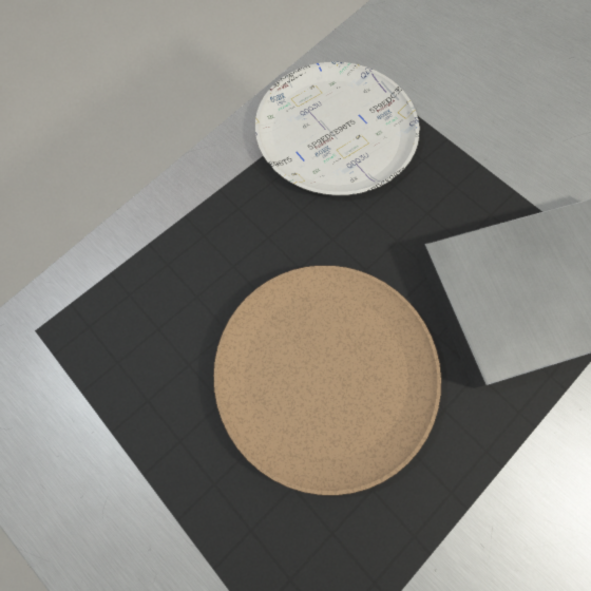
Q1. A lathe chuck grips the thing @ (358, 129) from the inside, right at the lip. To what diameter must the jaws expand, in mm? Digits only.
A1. 127

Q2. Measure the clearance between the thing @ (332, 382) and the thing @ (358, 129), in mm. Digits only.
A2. 59

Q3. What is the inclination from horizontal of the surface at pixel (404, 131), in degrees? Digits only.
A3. 24

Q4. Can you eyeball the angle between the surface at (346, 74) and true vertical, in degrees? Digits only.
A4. 61

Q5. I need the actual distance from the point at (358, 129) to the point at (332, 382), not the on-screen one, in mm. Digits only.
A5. 207

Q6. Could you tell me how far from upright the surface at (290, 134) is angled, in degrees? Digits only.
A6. 90

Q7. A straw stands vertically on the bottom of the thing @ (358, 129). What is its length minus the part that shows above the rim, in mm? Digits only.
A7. 7

